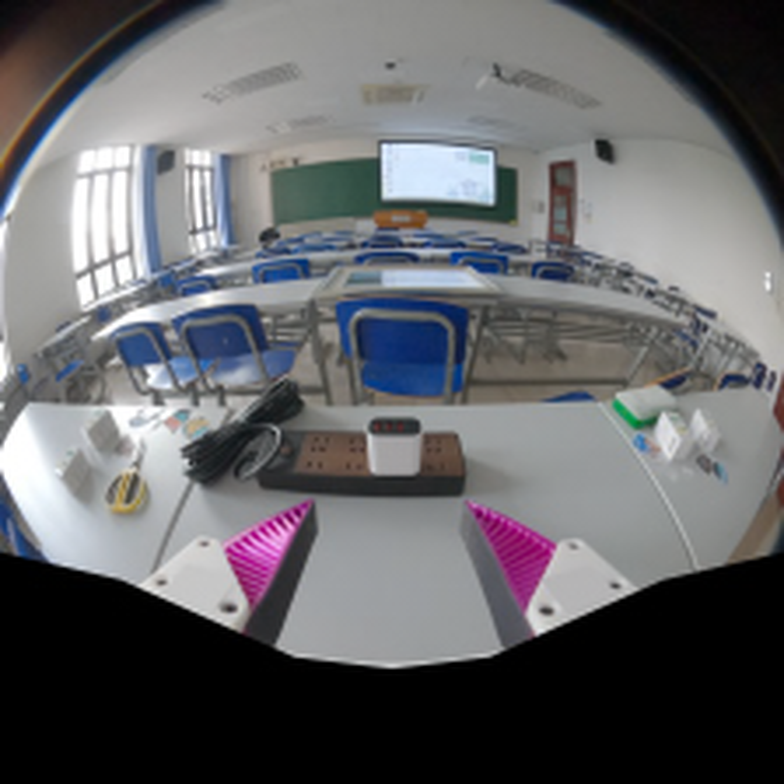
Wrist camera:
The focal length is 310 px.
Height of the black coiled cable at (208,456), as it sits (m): 0.047
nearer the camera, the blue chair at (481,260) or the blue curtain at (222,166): blue chair
